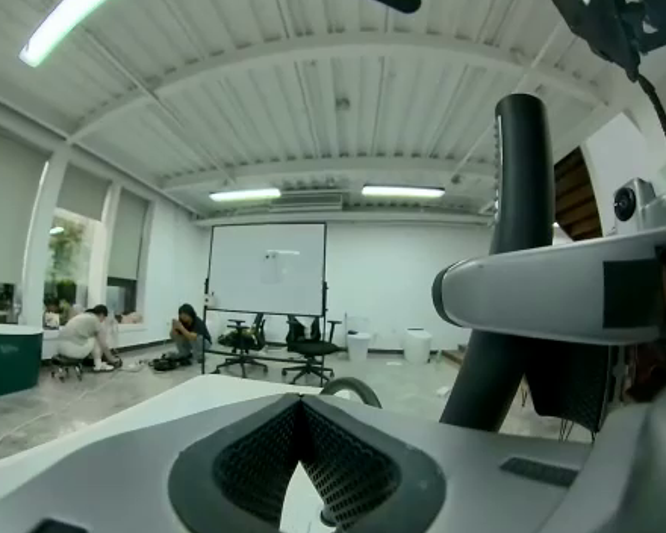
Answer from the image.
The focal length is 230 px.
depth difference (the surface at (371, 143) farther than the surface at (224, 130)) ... 0.39 metres
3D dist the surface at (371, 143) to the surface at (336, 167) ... 0.53 metres
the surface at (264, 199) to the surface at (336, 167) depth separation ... 1.09 metres
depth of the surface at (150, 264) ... 2.99 metres
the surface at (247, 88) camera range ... 1.71 metres
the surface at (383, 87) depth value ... 1.79 metres
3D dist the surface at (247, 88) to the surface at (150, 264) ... 3.00 metres
